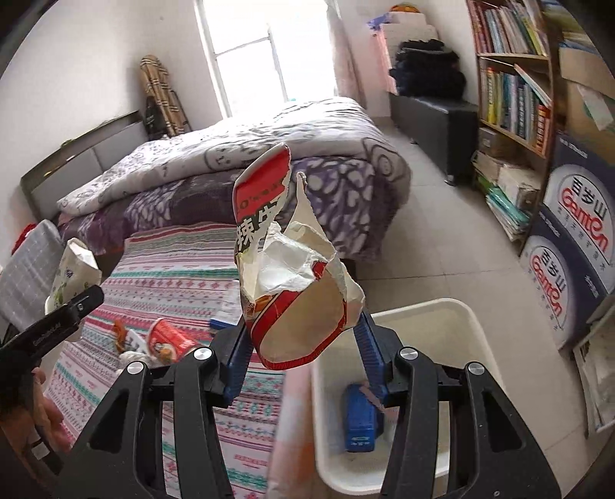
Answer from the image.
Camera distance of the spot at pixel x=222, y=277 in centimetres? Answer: around 40.0 centimetres
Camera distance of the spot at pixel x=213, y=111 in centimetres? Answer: around 223.7 centimetres
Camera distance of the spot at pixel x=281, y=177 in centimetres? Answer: around 10.0 centimetres
